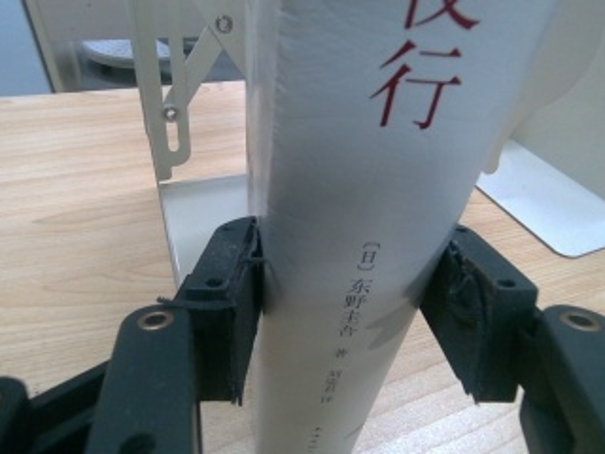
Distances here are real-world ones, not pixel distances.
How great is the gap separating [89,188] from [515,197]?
0.967 ft

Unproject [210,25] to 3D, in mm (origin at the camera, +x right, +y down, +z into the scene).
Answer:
(-51, -111, 225)

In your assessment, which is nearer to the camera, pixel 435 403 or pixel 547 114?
pixel 435 403

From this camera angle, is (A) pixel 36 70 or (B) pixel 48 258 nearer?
(B) pixel 48 258

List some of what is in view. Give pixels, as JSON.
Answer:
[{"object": "book", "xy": [369, 190]}]

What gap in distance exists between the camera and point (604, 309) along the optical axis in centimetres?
22.8

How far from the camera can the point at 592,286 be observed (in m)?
0.240

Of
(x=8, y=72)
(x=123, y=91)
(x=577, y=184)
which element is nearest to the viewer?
(x=577, y=184)

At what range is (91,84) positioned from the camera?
64.51 inches

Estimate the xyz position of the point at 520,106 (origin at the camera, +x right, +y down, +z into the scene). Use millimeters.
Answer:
(132, -73, 248)

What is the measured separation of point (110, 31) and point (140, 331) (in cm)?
143.1

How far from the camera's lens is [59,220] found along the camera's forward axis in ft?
0.781

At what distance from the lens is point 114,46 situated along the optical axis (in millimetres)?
1623

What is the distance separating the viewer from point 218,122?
1.144 feet

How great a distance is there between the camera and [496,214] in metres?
0.284

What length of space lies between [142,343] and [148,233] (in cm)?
18.8

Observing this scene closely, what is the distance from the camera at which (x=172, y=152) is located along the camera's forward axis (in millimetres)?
263

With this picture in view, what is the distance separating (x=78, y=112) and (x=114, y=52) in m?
1.528
